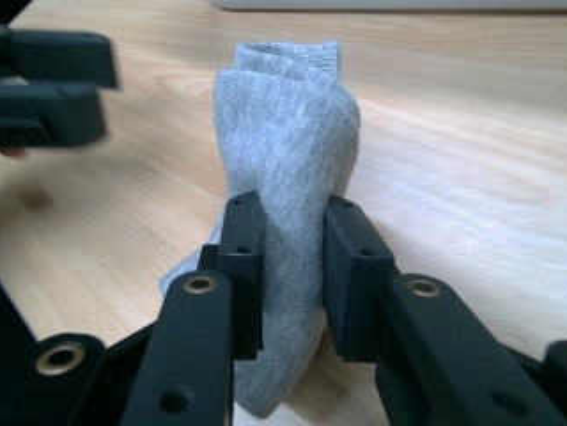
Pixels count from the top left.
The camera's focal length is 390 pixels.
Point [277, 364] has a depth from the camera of 86 millimeters.
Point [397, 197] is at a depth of 129 millimeters.
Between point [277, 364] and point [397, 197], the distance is 69 millimeters.
